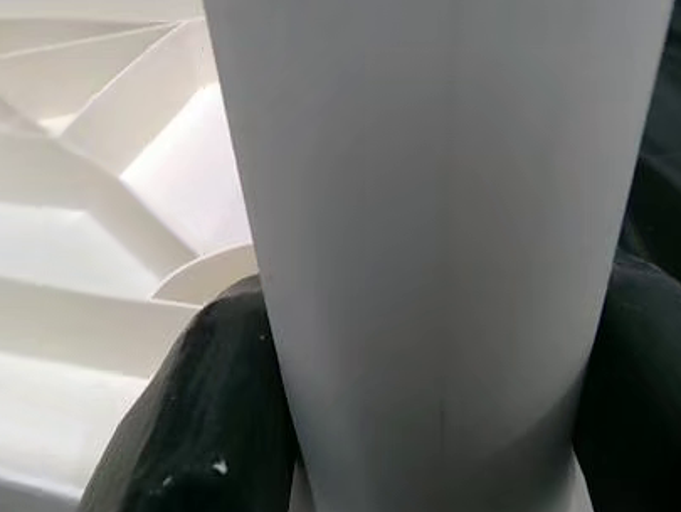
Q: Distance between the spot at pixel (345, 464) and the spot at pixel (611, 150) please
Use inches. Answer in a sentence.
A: A straight line from the spot at pixel (345, 464) to the spot at pixel (611, 150) would be 1.6 in long.
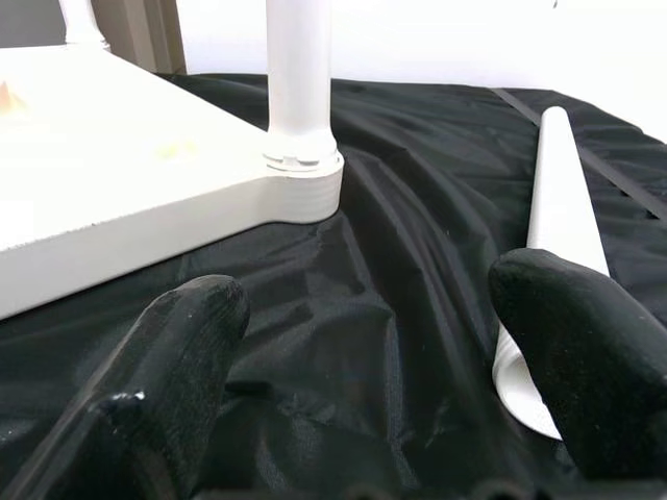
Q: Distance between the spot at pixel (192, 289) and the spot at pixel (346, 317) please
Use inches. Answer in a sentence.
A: A straight line from the spot at pixel (192, 289) to the spot at pixel (346, 317) would be 4.5 in long.
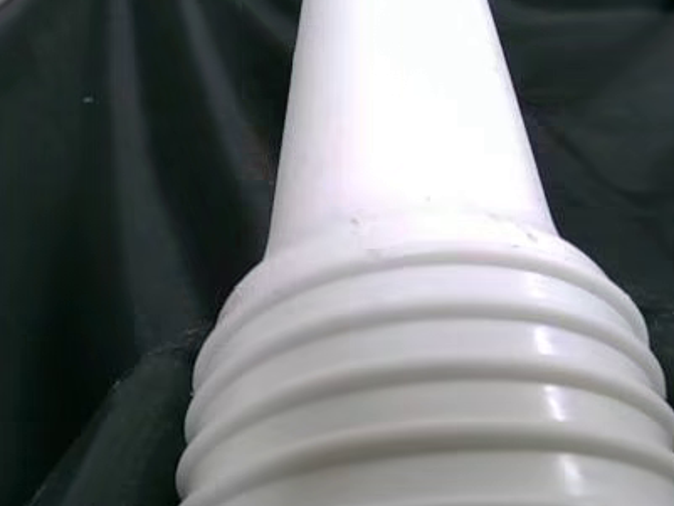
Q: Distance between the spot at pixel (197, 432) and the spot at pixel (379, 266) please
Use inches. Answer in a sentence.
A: A straight line from the spot at pixel (197, 432) to the spot at pixel (379, 266) would be 0.9 in long.
